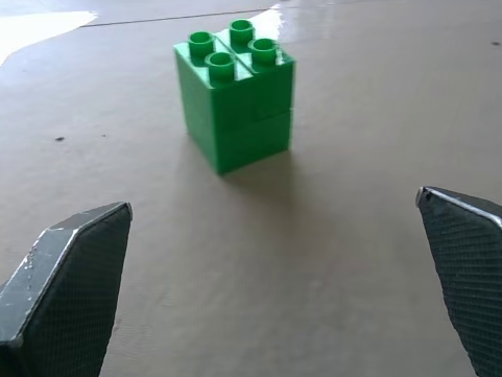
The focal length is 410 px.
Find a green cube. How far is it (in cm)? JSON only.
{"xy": [236, 95], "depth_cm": 14.9}
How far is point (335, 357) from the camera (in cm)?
11.3
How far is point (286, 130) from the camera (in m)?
0.169
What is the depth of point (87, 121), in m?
0.201
